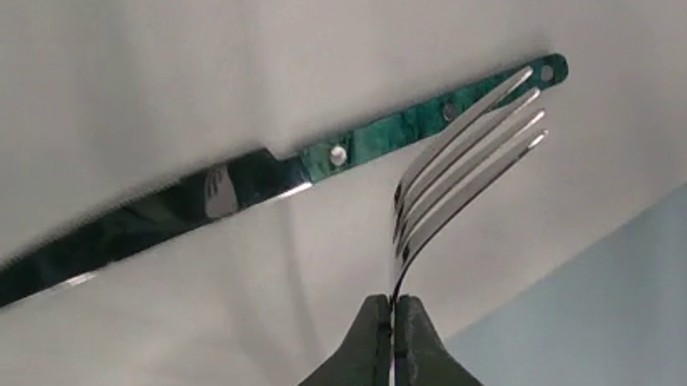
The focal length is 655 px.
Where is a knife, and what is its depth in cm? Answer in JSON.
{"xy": [244, 179], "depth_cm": 20.7}
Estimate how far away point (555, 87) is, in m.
0.264
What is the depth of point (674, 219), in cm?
30.9
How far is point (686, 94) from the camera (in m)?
0.301
